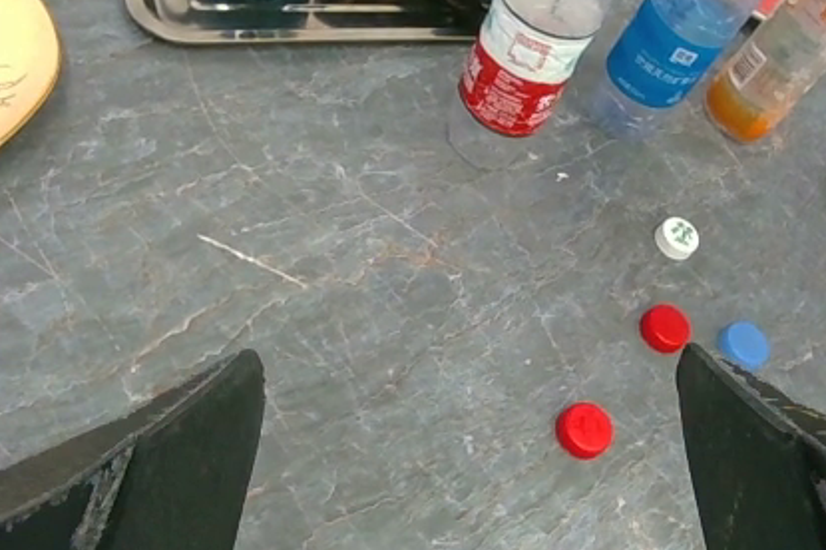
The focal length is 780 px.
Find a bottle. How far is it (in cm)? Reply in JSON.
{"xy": [797, 44], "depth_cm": 56.8}
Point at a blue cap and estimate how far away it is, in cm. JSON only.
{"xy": [739, 339], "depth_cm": 52.3}
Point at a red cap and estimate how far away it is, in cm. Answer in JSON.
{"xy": [584, 429], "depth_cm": 44.9}
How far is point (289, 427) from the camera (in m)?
0.403
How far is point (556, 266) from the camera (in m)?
0.517
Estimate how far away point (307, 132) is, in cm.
50.5
